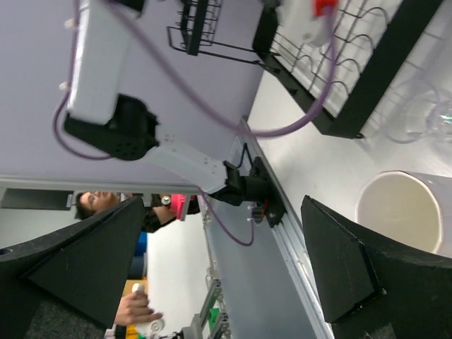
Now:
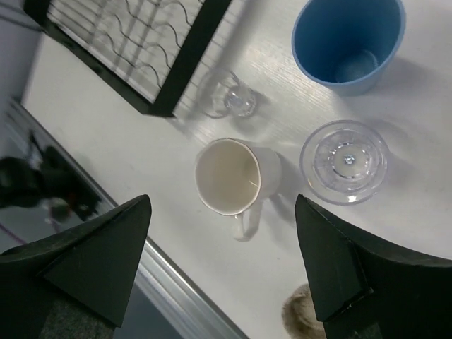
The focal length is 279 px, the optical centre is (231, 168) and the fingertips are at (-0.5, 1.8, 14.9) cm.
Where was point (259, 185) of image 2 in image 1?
[440, 238]
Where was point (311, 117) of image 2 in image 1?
out of view
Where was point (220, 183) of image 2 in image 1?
[390, 224]
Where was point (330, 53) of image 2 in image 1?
out of view
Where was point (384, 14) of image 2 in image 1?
out of view
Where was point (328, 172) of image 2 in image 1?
out of view
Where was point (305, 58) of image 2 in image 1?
out of view
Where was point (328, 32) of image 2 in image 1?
out of view
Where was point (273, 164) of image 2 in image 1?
out of view
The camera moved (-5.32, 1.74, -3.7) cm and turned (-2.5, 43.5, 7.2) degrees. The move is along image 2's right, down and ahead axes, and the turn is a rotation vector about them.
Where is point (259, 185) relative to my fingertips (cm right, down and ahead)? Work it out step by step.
In image 1: (440, 238)
Lens distortion: small
Corrected for the turn = (440, 238) rotated by (2.5, -43.5, -7.2) degrees = (203, 203)
Disparity in x = 203 - 259 = -56 px
Pixels from centre = 203 - 231 = -28 px
Depth = (focal length * move right - pixels from centre * move ahead) / disparity = (279 * (-5.32) - (-28) * (-3.7)) / (-56) = (-1484.28 - 103.6) / (-56) = -1587.88 / (-56) = 28.4 cm
Right of the camera = (x - centre x) * depth / focal length = (259 - 231) * 28.4 / 279 = 2.9 cm
Down from the camera = (y - centre y) * depth / focal length = (185 - 168) * 28.4 / 279 = 1.7 cm
From the fingertips = (right, down, depth) - fingertips = (2.9, 1.7, 28.4) - (-0.5, 1.8, 14.9) = (3.4, -0.1, 13.5) cm
Between the fingers? no
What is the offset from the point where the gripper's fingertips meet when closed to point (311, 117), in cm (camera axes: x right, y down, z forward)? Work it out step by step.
In image 1: out of view, so can't triangulate
Depth by eye ≈ 36.8 cm
Right of the camera = (x - centre x) * depth / focal length = (311 - 231) * 36.8 / 279 = 10.6 cm
Down from the camera = (y - centre y) * depth / focal length = (117 - 168) * 36.8 / 279 = -6.7 cm
From the fingertips = (right, down, depth) - fingertips = (10.6, -6.7, 36.8) - (-0.5, 1.8, 14.9) = (11.1, -8.5, 21.9) cm
Between the fingers? no
